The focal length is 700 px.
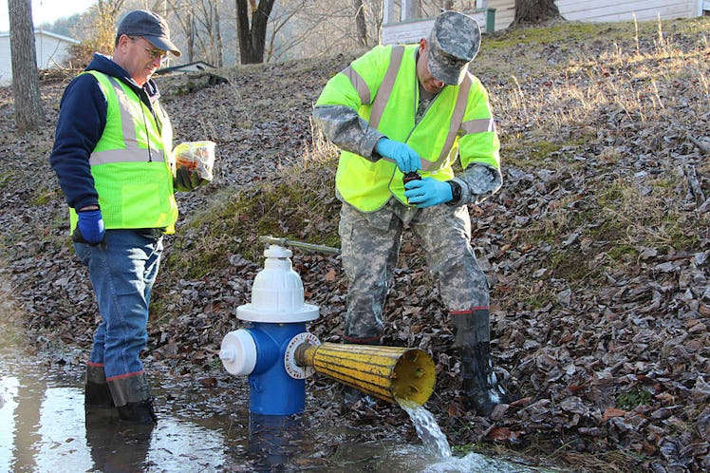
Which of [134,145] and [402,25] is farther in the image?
[402,25]

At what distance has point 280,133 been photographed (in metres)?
11.7

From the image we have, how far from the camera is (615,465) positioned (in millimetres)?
3422

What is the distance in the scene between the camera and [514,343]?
4723 mm

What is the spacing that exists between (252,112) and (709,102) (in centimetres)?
860

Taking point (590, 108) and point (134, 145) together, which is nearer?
point (134, 145)

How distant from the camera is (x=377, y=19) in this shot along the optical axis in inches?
1667

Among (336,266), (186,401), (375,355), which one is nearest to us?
(375,355)

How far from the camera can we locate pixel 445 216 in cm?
414

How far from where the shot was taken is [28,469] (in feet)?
11.4

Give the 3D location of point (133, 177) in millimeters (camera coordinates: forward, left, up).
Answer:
(4004, 1262, 338)

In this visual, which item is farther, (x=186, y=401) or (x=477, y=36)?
(x=186, y=401)

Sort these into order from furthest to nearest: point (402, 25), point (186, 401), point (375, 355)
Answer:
point (402, 25) > point (186, 401) > point (375, 355)

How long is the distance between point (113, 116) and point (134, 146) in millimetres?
202

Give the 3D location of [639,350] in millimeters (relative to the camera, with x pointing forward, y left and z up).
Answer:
(4188, -1692, -681)

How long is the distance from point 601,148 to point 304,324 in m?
3.97

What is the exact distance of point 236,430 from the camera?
410 cm

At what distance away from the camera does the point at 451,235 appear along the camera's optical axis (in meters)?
4.12

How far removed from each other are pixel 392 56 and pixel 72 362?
3.54 metres

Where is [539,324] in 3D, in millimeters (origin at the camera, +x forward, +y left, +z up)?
(4809, -1262, -600)

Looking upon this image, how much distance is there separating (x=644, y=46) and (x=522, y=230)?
8.70m

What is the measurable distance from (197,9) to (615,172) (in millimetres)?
48265

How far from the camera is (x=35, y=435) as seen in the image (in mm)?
3965
